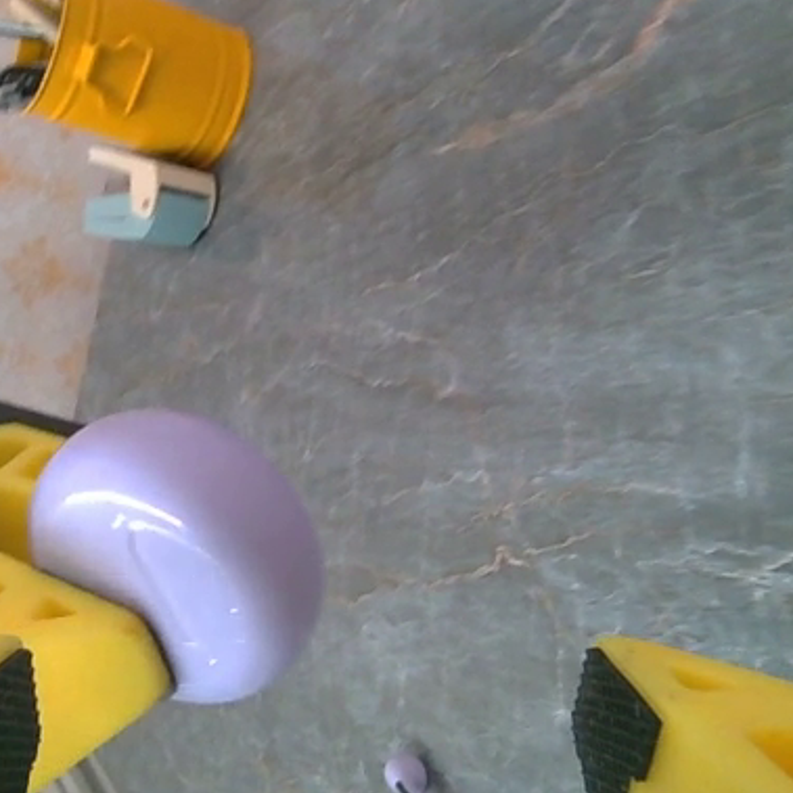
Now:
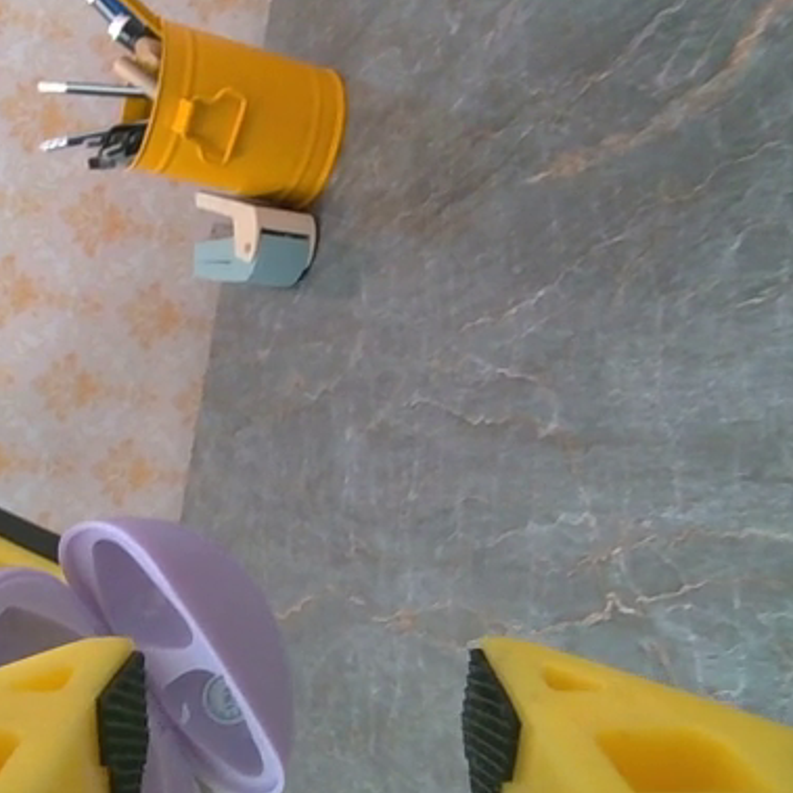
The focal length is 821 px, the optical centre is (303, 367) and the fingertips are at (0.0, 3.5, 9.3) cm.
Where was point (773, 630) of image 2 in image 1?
[649, 576]
